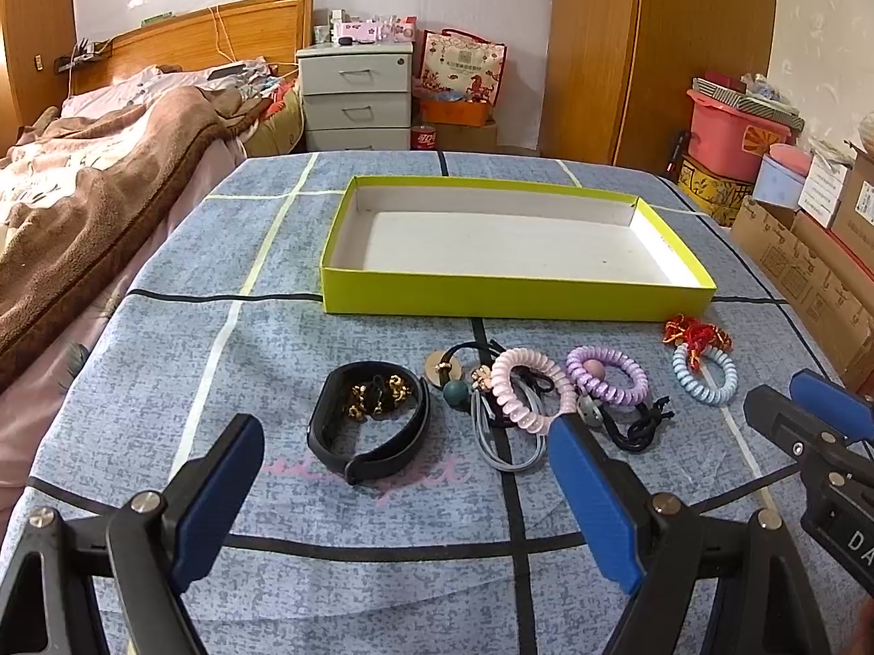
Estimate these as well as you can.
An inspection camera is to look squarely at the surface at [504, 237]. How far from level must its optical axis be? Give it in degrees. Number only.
88
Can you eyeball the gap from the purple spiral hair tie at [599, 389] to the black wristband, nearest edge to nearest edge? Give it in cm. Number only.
8
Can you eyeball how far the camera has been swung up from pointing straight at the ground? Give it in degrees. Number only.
47
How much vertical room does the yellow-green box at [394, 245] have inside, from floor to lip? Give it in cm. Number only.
3
